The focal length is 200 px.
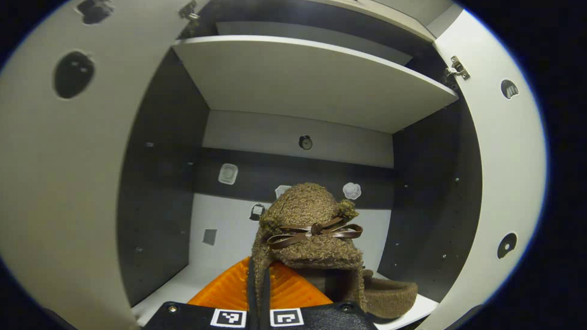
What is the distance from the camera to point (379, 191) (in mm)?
431

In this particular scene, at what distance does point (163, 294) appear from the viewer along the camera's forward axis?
195 mm

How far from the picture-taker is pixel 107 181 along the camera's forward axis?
0.103m

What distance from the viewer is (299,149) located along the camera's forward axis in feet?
1.364

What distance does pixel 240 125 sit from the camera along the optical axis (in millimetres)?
405

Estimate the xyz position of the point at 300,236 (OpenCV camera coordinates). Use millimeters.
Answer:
(6, 57, 127)

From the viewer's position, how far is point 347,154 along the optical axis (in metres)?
0.432

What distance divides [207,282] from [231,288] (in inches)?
12.23

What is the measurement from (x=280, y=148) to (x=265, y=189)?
10.4 centimetres

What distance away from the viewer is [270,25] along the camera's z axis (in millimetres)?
308

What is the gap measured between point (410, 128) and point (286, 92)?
1.006ft

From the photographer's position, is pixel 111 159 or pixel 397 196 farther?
pixel 397 196

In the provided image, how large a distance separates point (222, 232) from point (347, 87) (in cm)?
40.5

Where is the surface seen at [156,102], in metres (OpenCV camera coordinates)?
(-0.166, -0.092, 0.185)

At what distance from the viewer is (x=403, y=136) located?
425mm

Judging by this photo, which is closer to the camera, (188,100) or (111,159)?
(111,159)

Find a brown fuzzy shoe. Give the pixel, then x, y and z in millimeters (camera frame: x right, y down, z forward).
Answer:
[311, 233], at (14, 55, 129)

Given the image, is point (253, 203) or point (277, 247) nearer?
point (277, 247)
